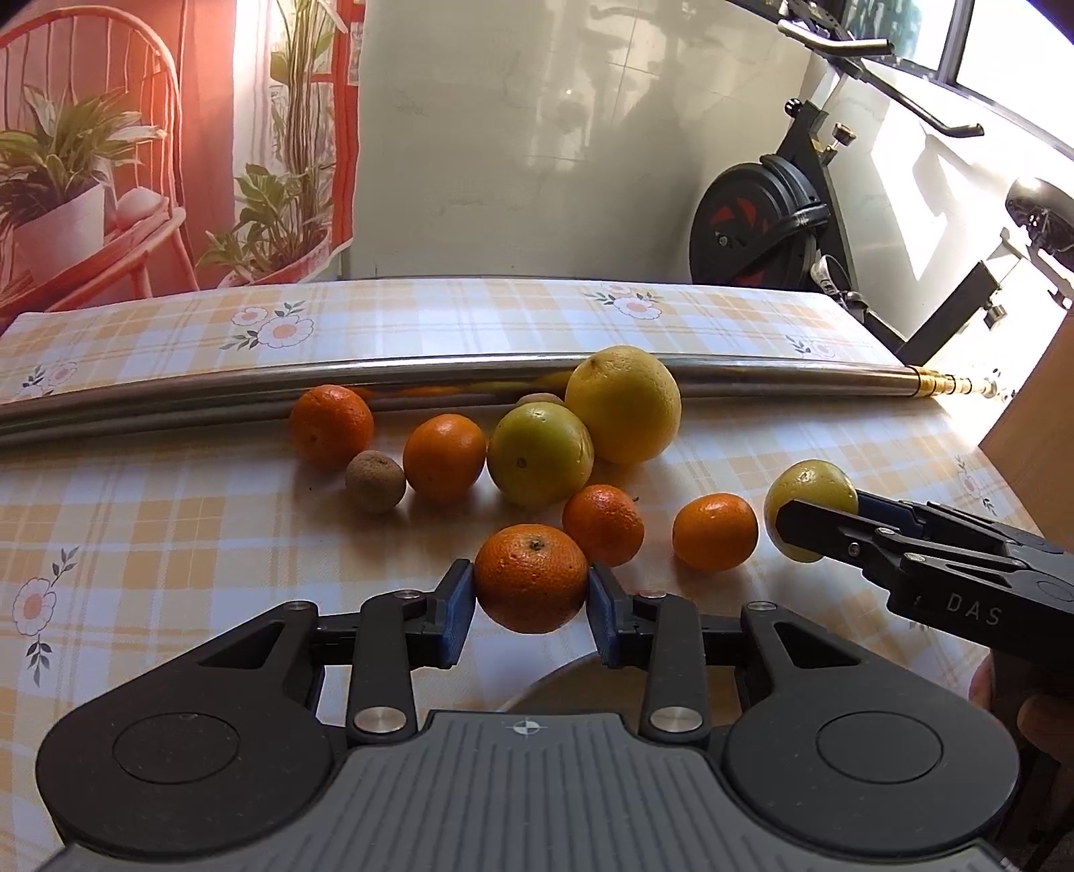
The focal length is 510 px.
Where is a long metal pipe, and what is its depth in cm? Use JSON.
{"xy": [460, 379], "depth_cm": 24.9}
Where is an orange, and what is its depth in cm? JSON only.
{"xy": [531, 573], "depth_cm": 13.4}
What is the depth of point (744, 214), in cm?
107.2
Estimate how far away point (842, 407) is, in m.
0.335
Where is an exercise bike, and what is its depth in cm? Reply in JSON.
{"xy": [770, 219], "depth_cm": 98.9}
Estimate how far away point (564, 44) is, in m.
0.929
